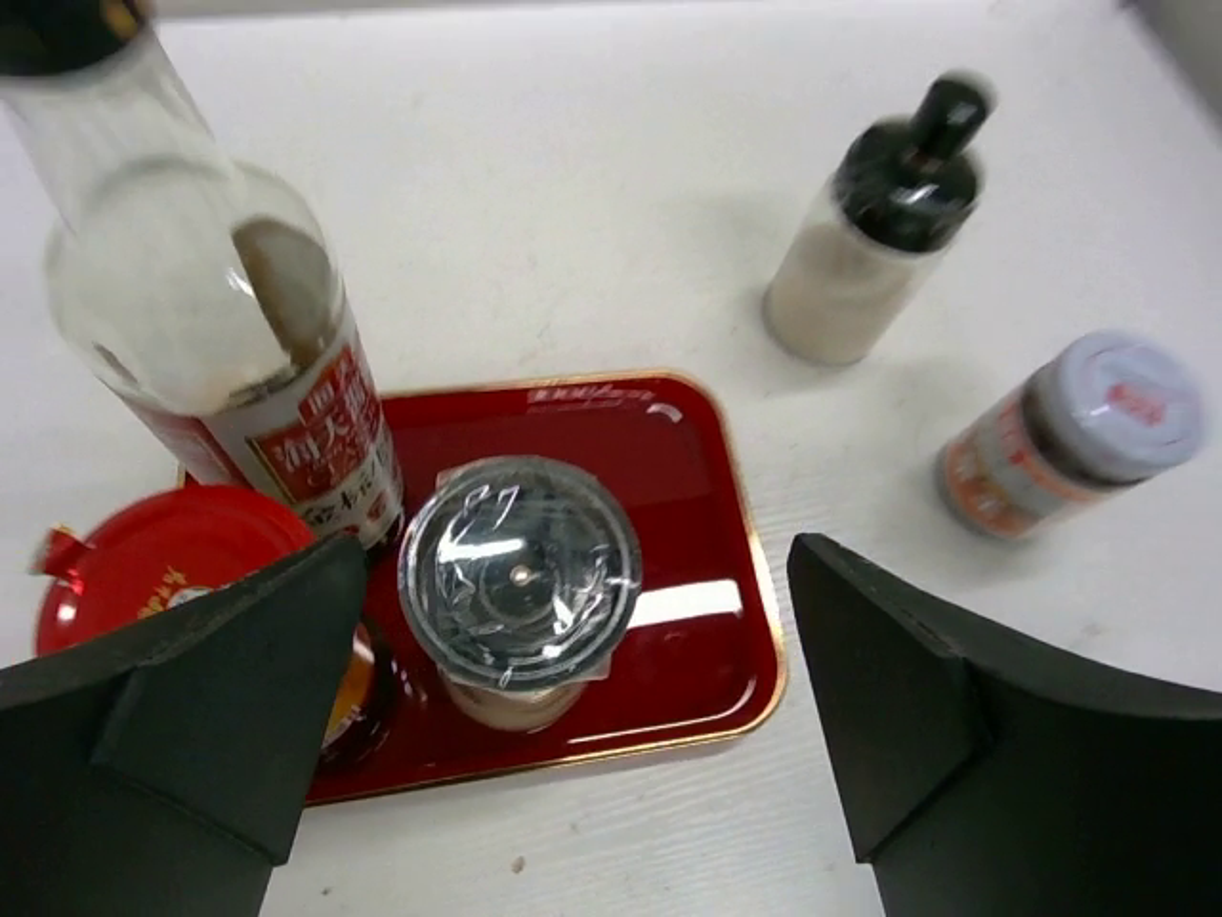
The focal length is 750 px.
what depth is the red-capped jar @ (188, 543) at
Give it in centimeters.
17.9 cm

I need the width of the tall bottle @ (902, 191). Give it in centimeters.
5.5 cm

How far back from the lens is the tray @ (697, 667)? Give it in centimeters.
31.8 cm

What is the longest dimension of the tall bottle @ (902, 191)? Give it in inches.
5.7 in

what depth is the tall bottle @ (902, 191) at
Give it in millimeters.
297 mm

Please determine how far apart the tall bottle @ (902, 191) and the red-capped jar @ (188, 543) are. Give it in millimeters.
282 mm

